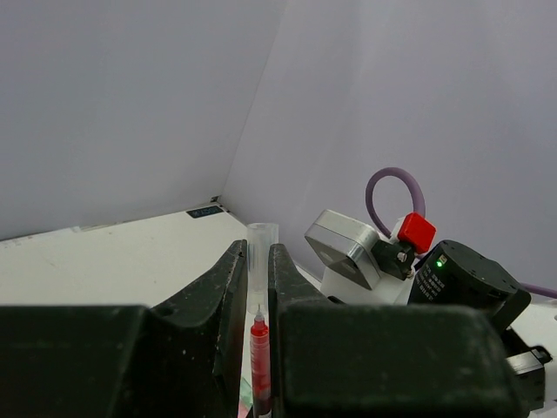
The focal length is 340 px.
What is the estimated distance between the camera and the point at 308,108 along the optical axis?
801 mm

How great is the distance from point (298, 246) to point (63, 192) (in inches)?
21.00

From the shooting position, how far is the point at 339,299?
0.741ft

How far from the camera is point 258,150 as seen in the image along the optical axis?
35.52 inches

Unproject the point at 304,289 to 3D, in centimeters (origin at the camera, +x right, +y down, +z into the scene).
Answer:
(0.9, 2.1, 9.2)

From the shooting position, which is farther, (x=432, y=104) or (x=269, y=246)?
(x=432, y=104)

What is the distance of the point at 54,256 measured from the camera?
0.576 meters

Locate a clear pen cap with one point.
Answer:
[261,248]

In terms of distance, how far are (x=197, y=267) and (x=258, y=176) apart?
13.06 inches

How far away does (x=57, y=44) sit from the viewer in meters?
0.486

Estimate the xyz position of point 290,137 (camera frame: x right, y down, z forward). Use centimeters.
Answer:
(4.5, -18.5, 84.3)

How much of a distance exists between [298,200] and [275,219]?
0.090 meters

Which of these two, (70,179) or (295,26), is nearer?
(70,179)

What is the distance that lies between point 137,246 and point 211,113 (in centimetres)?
34.5

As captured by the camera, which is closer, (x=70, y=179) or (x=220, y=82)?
(x=70, y=179)

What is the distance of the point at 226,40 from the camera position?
2.343 ft

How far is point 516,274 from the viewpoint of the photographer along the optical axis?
620mm

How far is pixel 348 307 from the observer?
0.115 ft
